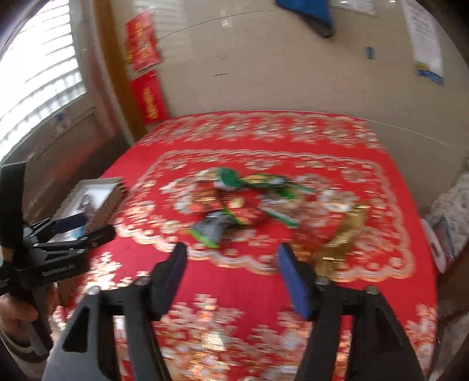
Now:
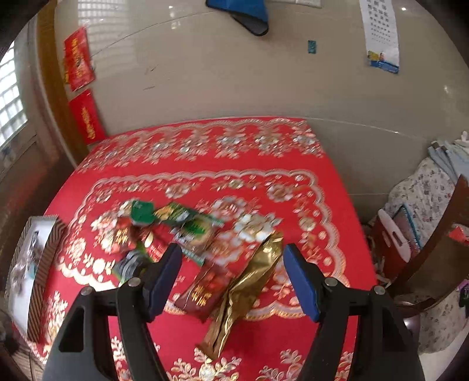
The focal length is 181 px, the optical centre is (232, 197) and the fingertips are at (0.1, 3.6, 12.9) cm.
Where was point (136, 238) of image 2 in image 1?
[222, 200]
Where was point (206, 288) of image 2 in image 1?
[304, 247]
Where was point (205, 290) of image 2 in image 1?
[303, 249]
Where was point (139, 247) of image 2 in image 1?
[225, 209]
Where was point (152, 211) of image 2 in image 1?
[236, 178]
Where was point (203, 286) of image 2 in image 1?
[301, 244]
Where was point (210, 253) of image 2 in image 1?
[300, 219]
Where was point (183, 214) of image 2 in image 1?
[279, 180]
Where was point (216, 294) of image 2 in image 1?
[312, 252]
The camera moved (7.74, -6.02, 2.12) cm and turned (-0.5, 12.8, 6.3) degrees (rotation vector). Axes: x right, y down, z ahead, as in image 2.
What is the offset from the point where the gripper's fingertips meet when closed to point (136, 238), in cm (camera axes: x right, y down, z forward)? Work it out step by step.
Same point in image 1: (222, 200)
Lens distortion: too large to triangulate
Estimated depth ≈ 26.5 cm
Right of the camera ≈ -15.9 cm
Down from the camera ≈ 6.7 cm
Offset = (right, down, depth) - fingertips = (-15.9, 6.7, 26.5) - (0.1, 3.6, 12.9) = (-16.0, 3.1, 13.6) cm
Would the fingertips close on that exact spot? no
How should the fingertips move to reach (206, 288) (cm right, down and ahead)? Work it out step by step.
Same point in image 1: (304, 247)
Lens distortion: too large to triangulate
Estimated depth ≈ 20.0 cm
Right of the camera ≈ -3.2 cm
Down from the camera ≈ 11.1 cm
Offset = (right, down, depth) - fingertips = (-3.2, 11.1, 20.0) - (0.1, 3.6, 12.9) = (-3.3, 7.5, 7.1) cm
Would the fingertips close on that exact spot? no
